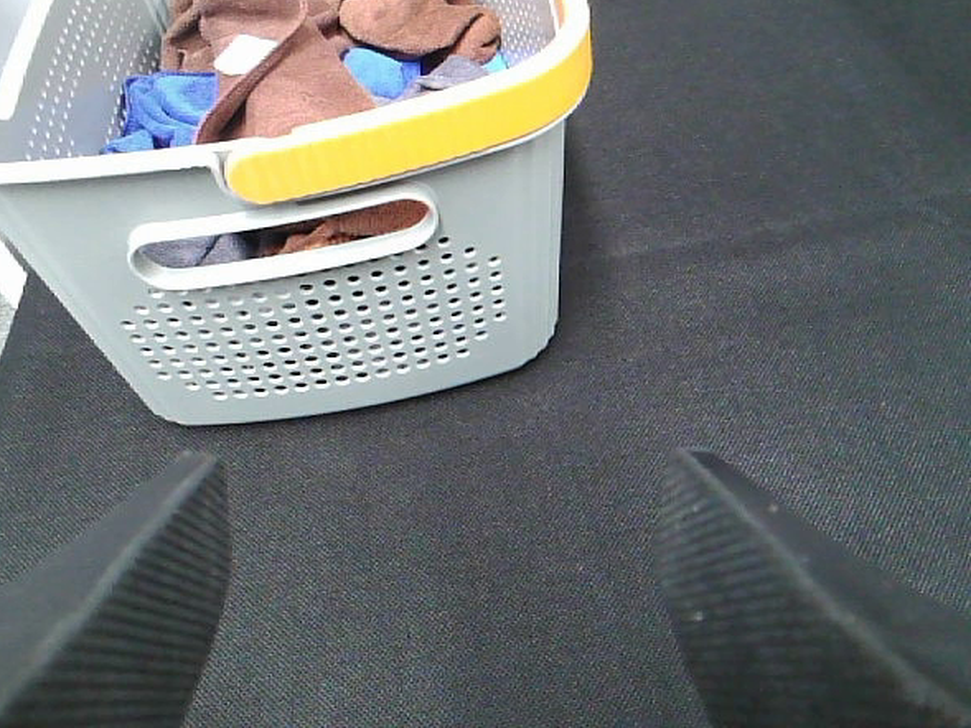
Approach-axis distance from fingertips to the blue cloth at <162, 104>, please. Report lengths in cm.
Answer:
~40.2 cm
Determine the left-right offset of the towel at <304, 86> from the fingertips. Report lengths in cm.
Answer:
Left by 7.0 cm
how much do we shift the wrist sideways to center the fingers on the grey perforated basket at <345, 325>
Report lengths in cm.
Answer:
Left by 3.9 cm
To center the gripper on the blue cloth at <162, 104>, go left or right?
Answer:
Left
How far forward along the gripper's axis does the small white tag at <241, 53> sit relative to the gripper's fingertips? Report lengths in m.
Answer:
~0.385 m
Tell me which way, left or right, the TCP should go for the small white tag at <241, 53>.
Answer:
Left
